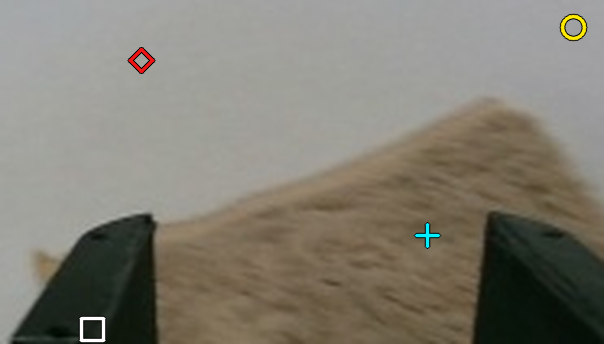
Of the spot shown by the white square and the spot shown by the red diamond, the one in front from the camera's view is the spot shown by the white square.
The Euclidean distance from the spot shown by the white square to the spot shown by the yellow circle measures 19.0 cm.
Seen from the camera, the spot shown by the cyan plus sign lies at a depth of 15.9 cm.
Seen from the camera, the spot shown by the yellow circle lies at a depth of 21.9 cm.
